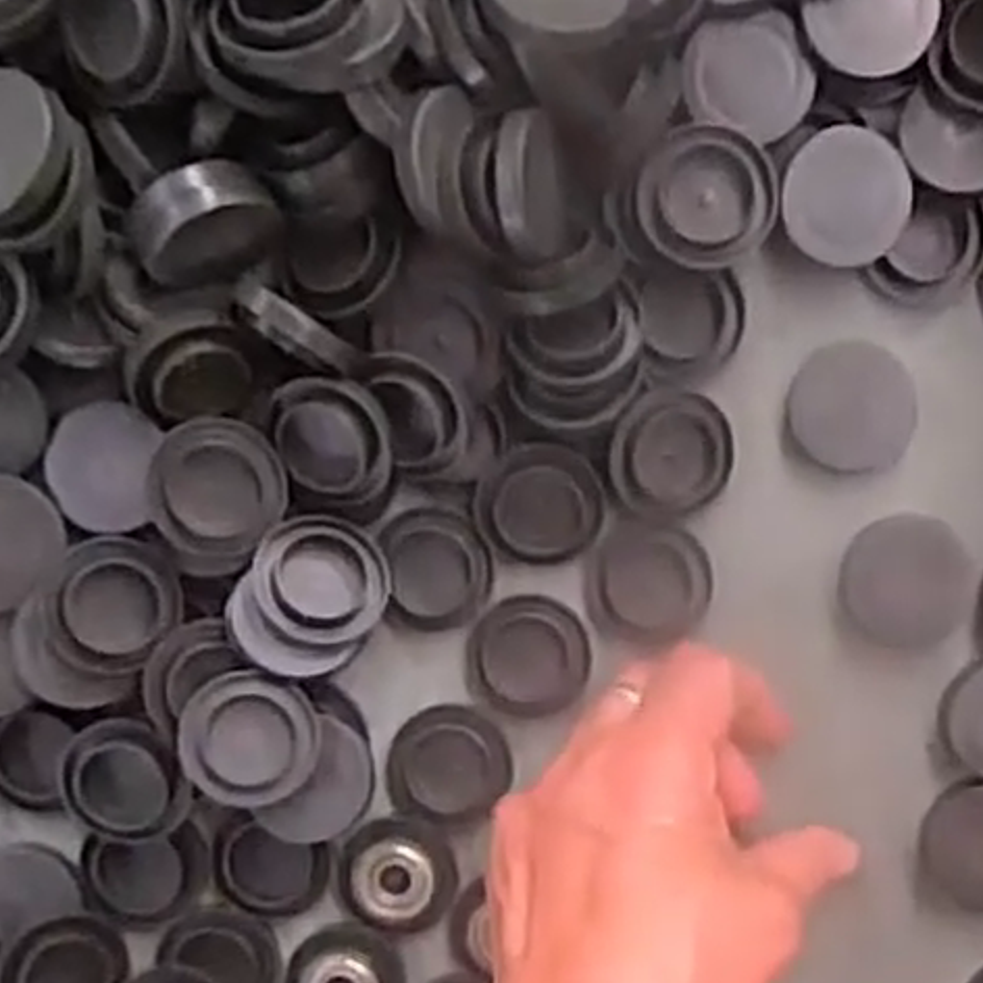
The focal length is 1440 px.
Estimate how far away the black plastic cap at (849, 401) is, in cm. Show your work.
Opposite edges: (849, 340), (849, 480)
Real size: about 3.6 cm
Size in pixels = 480 - 340 = 140 px
Depth = focal length * real size / size in pixels = 1440 * 3.6 / 140 = 37.0 cm
